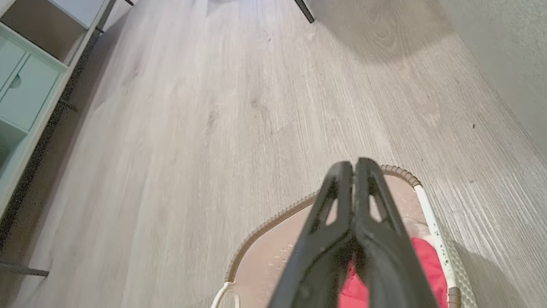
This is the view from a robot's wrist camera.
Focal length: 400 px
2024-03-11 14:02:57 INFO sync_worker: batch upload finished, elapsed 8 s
Where along the depth axis is the basket at (x=255, y=255), counting from the camera? Report lengths in mm. Answer in JSON.
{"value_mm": 566}
I'm trying to figure out if the spot at pixel (x=219, y=35) or the spot at pixel (x=439, y=25) is closer to the camera. Which? Answer in JSON.
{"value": "spot at pixel (x=439, y=25)"}
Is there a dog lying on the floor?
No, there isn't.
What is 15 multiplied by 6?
90
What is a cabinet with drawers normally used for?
It is used for storing household items and keeping them organised.
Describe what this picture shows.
A dark gripper hangs over a container with a rope-like rim and something red inside, on a pale wood-look floor with a mint-green cabinet to the left.
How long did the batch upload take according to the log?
8 s
